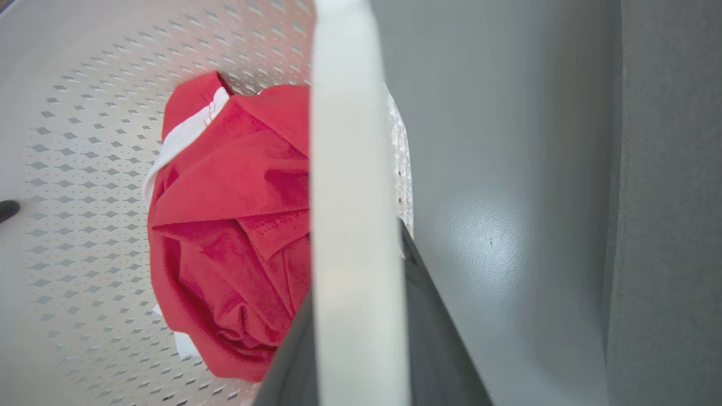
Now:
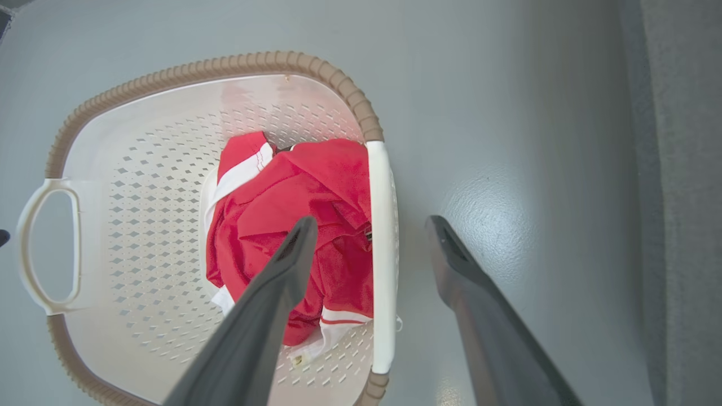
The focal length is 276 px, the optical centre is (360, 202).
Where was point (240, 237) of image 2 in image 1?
moved
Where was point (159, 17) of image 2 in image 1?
out of view
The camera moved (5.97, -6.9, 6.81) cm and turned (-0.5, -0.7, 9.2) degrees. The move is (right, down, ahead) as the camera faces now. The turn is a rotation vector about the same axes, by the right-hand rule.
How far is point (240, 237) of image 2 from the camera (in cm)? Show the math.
In image 1: it moved, so can't triangulate
Estimated depth ≈ 20.9 cm
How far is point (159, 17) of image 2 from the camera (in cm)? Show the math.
In image 1: out of view, so can't triangulate
Estimated depth ≈ 39.2 cm
